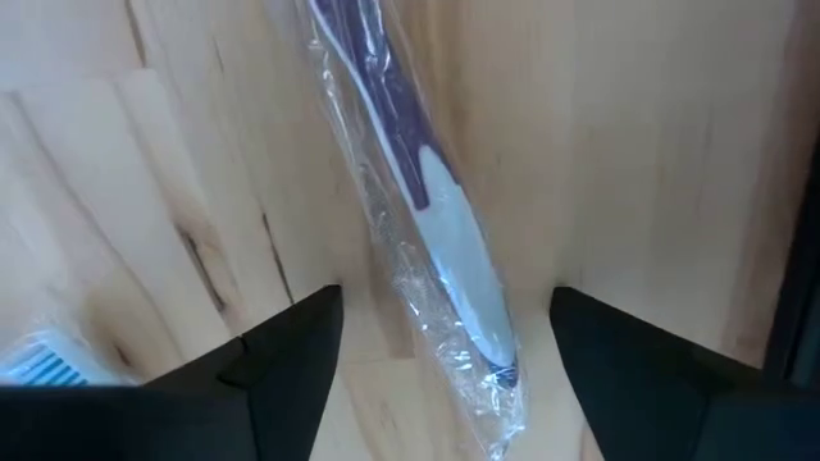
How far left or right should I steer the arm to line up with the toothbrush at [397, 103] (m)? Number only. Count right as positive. -0.013
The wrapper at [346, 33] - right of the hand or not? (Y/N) N
